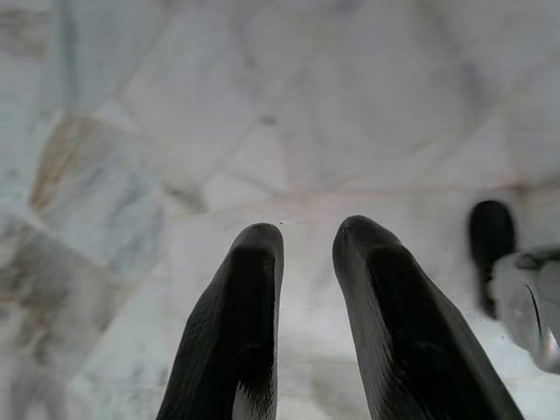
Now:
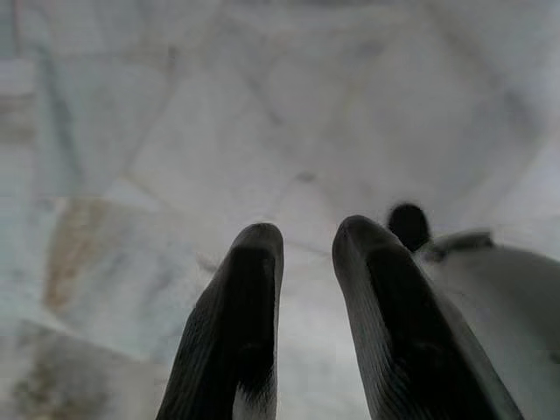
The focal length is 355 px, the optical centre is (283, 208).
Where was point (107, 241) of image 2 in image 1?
[90, 155]
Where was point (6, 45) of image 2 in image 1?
out of view
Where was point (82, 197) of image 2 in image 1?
[74, 111]
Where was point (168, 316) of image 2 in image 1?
[133, 230]
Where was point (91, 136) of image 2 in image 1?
[89, 56]
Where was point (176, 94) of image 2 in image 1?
[171, 27]
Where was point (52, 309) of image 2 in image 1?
[35, 210]
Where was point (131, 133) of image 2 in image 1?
[126, 58]
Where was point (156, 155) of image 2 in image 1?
[144, 82]
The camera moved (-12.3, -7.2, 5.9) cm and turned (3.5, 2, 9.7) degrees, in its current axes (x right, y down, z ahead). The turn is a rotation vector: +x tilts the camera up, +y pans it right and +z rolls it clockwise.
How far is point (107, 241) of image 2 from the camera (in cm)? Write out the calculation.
In image 1: (90, 155)
Lens distortion: small
With the camera's turn undone = (90, 155) rotated by (-3.5, -2, -9.7) degrees = (70, 211)
Shift in x = 70 - 107 = -37 px
Pixels from centre = 70 - 283 = -213 px
Depth = (focal length * move right - pixels from centre * move ahead) / shift = (355 * (-12.3) - (-213) * 5.9) / (-37) = (-4366.5 - (-1256.7)) / (-37) = -3109.8 / (-37) = 84.0 cm
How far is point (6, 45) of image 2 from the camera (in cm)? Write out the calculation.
In image 1: out of view, so can't triangulate
Depth by eye ≈ 90.6 cm
